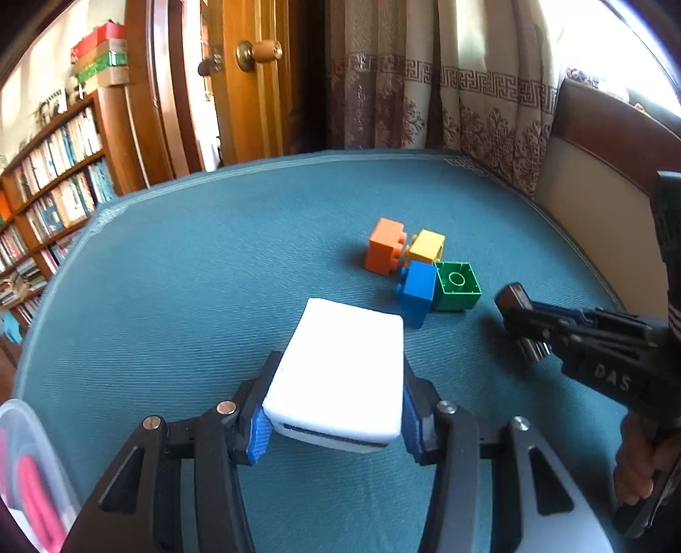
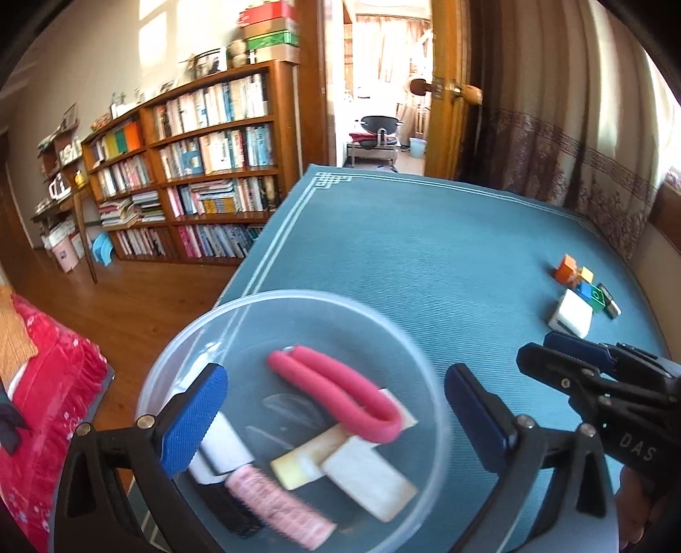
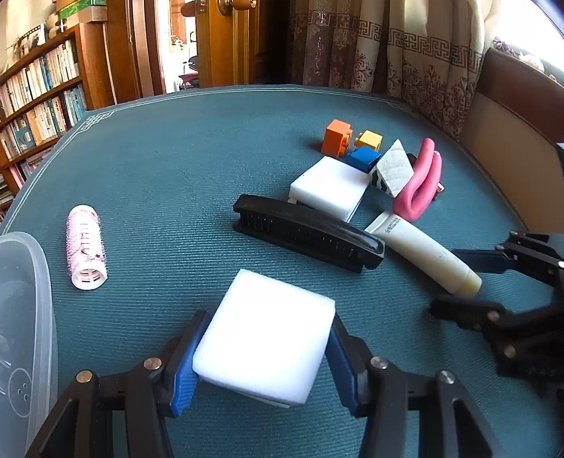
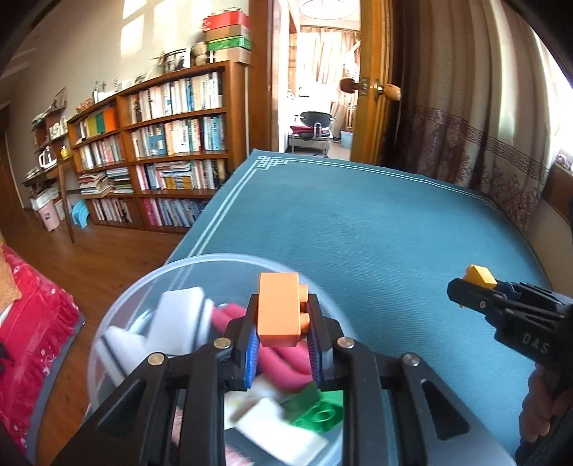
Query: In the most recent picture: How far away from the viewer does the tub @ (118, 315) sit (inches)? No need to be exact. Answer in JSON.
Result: {"estimate_in": 6}
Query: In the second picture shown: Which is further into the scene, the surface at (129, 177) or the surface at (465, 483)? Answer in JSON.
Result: {"estimate": "surface at (129, 177)"}
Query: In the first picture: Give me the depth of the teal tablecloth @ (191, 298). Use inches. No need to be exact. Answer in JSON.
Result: {"estimate_in": 7}
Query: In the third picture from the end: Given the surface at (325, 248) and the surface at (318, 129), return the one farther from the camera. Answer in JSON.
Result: {"estimate": "surface at (318, 129)"}
